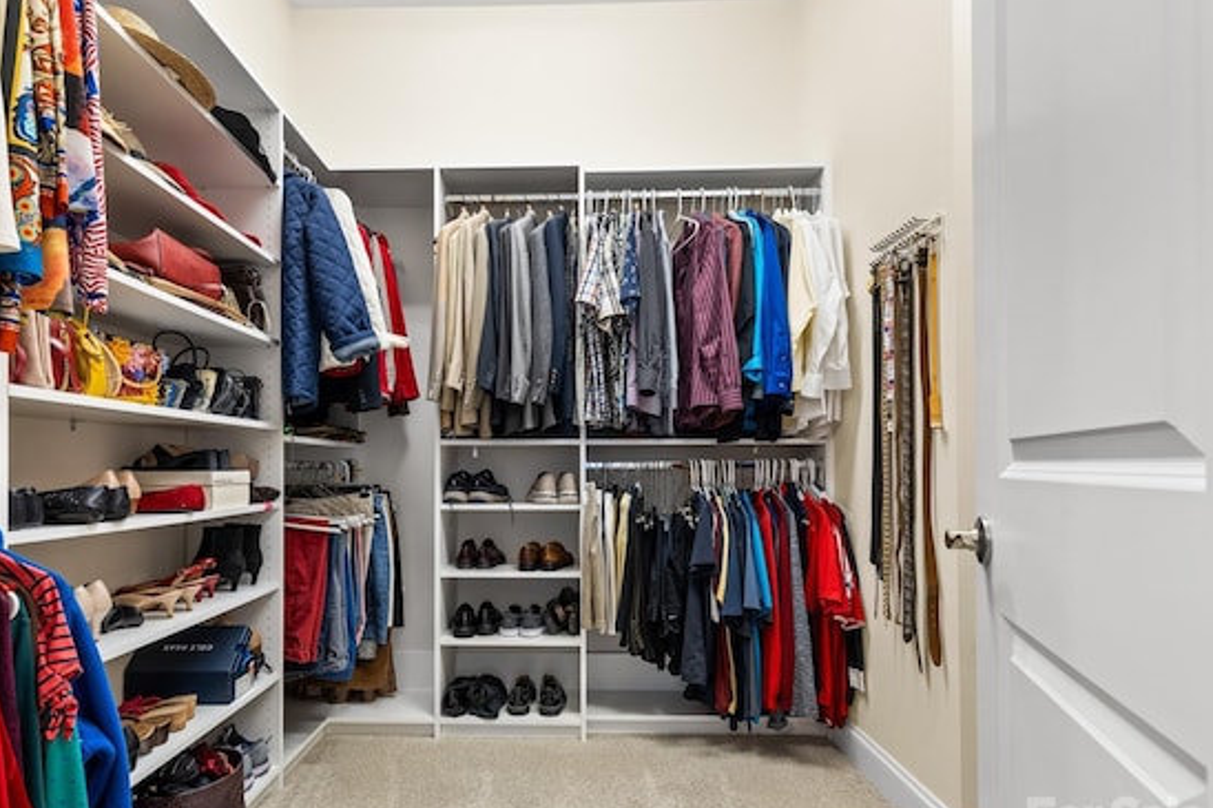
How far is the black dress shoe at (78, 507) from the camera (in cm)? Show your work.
Edge pixels: (42, 508), (108, 504)
Real span parallel to the image plane ≈ 13.3 cm
Apparent span = √((108 − 42)² + (508 − 504)²) = 66 px
Focal length ≈ 710 px
Distance from the camera = focal length × real span ÷ apparent span = 710 × 13.3 ÷ 66 = 143.1 cm
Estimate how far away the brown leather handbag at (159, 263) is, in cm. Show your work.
Edge pixels: (112, 242), (221, 296)
Real span parallel to the image plane ≈ 30.2 cm
Apparent span = √((221 − 112)² + (296 − 242)²) = 122 px
Distance from the camera = focal length × real span ÷ apparent span = 710 × 30.2 ÷ 122 = 175.8 cm
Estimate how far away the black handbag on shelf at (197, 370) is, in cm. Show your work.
Edge pixels: (154, 336), (260, 417)
Real span parallel to the image plane ≈ 37.6 cm
Apparent span = √((260 − 154)² + (417 − 336)²) = 133 px
Distance from the camera = focal length × real span ÷ apparent span = 710 × 37.6 ÷ 133 = 200.7 cm
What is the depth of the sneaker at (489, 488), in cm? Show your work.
Edge pixels: (467, 496), (510, 496)
Real span parallel to the image plane ≈ 17.1 cm
Apparent span = 510 − 467 = 43 px
Distance from the camera = focal length × real span ÷ apparent span = 710 × 17.1 ÷ 43 = 282.3 cm
